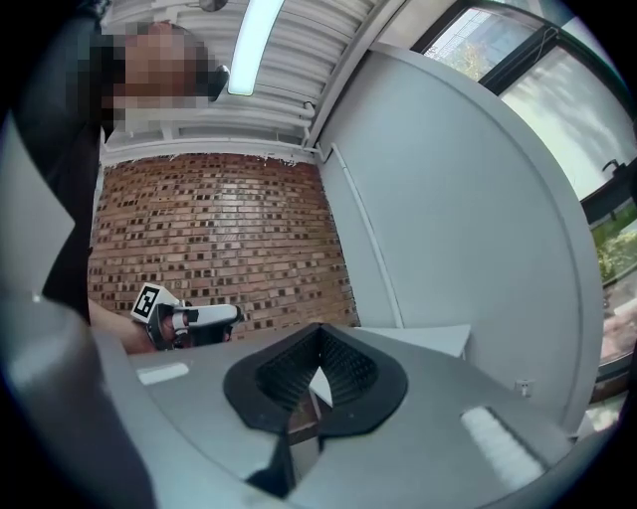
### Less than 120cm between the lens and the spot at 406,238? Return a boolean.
True

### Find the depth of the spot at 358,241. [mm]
1110mm from the camera.

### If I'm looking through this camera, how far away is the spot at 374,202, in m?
Maybe 0.944m.

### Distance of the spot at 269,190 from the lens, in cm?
It's roughly 122.9cm from the lens.

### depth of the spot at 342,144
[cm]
Estimated at 118.7cm.

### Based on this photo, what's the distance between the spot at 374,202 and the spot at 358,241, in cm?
About 30.8cm.

